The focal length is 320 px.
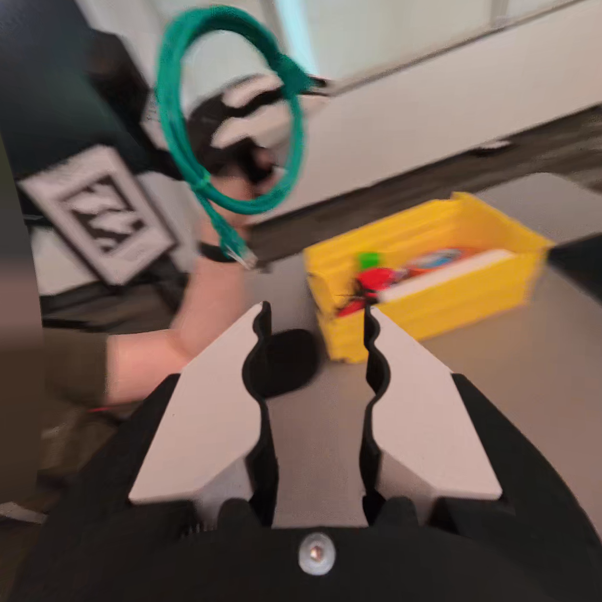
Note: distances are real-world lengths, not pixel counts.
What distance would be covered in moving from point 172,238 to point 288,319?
0.54 metres

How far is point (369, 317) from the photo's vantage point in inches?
4.76

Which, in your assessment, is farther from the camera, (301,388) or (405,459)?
(301,388)

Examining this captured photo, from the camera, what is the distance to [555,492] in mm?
56

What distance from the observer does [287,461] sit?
1.243 ft

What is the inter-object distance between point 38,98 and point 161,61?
143.1 centimetres

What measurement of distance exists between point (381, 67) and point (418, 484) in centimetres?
307.2

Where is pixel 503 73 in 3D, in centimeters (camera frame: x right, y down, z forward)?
(155.6, -172.0, 251.7)

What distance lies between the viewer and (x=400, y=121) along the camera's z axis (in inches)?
105.05

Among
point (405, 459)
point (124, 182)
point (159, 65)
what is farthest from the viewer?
point (124, 182)

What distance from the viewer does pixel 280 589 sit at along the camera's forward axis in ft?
0.14

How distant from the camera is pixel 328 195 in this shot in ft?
9.66

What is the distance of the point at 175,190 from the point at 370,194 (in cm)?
158.6

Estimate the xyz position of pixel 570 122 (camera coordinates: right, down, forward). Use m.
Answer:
(2.247, -1.469, 2.657)

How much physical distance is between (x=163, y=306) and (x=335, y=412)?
227.1cm

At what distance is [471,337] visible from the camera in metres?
0.43

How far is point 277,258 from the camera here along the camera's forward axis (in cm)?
245.6

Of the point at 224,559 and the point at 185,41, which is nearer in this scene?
the point at 224,559

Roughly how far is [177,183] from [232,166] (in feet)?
8.49

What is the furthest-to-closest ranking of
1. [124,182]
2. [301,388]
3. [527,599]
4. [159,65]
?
[124,182] > [301,388] > [159,65] > [527,599]

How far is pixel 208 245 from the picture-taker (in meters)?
0.41

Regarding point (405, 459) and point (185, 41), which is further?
point (185, 41)

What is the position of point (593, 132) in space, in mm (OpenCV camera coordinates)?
(2220, -1267, 2401)
